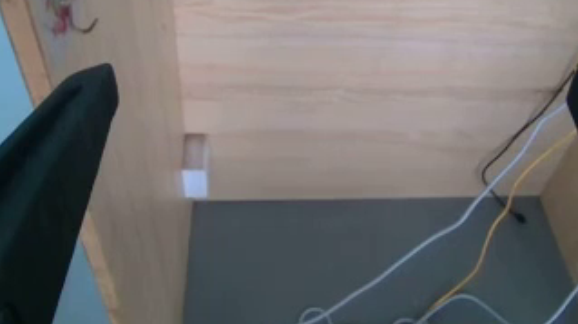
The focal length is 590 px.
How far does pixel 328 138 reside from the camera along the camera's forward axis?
3.668 feet

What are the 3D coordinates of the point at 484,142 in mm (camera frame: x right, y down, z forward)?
(373, -36, 1156)

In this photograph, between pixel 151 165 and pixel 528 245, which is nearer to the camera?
pixel 151 165

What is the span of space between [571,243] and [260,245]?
605 millimetres

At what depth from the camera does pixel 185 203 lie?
1104 millimetres

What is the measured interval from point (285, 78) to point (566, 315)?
2.283 feet

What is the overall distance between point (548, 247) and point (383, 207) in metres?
0.337

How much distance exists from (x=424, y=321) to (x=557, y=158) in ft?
1.363

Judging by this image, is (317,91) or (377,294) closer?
(317,91)

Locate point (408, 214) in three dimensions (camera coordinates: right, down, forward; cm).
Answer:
(24.5, 10.8, 125.4)

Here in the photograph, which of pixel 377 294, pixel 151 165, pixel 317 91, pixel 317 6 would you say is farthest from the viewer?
pixel 377 294

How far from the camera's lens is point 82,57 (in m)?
0.366

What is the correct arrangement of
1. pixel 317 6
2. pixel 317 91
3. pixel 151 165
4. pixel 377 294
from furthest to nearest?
pixel 377 294 → pixel 317 91 → pixel 317 6 → pixel 151 165

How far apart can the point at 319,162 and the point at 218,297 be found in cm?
30.7

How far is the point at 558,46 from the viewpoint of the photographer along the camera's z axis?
98.0 centimetres

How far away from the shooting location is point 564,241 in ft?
4.010

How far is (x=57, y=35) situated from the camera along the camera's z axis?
310 mm

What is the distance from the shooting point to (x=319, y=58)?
965mm

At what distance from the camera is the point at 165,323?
866 mm

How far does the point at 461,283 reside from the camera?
3.877ft

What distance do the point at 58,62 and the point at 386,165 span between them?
0.930m

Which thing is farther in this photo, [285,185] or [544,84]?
[285,185]

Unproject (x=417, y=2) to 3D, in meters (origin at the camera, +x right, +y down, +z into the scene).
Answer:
(0.193, -0.235, 0.893)
